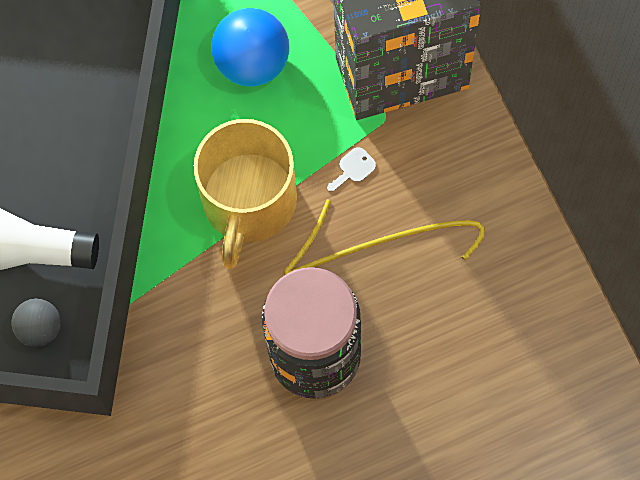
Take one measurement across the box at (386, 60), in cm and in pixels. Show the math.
Real span ≈ 11.9 cm
Edge pixels: (336, 60), (472, 60)
Span in pixels = 472 − 336 = 136 px
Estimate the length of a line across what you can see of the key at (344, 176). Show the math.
Real span ≈ 4.5 cm
Edge pixels: (331, 190), (368, 154)
Span in pixels = √((368 − 331)² + (190 − 154)²) = 52 px
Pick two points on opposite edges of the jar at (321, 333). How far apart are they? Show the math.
Real span ≈ 7.3 cm
Edge pixels: (264, 333), (360, 333)
Span in pixels = 360 − 264 = 96 px
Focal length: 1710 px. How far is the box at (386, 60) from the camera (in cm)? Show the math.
Distance from the camera = focal length × real span ÷ span in pixels = 1710 × 11.9 ÷ 136 = 149.6 cm
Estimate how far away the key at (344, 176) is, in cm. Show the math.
Distance from the camera = focal length × real span ÷ span in pixels = 1710 × 4.5 ÷ 52 = 148.0 cm
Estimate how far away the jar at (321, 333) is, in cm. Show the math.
Distance from the camera = focal length × real span ÷ span in pixels = 1710 × 7.3 ÷ 96 = 130.0 cm
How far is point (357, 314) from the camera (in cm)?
130.0
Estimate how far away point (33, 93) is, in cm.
148.9
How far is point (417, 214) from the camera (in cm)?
144.9
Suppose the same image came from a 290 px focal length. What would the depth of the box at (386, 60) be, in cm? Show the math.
Distance from the camera = focal length × real span ÷ span in pixels = 290 × 11.9 ÷ 136 = 25.4 cm
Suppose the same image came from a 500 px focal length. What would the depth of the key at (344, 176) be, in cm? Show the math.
Distance from the camera = focal length × real span ÷ span in pixels = 500 × 4.5 ÷ 52 = 43.3 cm
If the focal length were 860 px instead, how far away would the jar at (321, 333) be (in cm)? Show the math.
Distance from the camera = focal length × real span ÷ span in pixels = 860 × 7.3 ÷ 96 = 65.4 cm
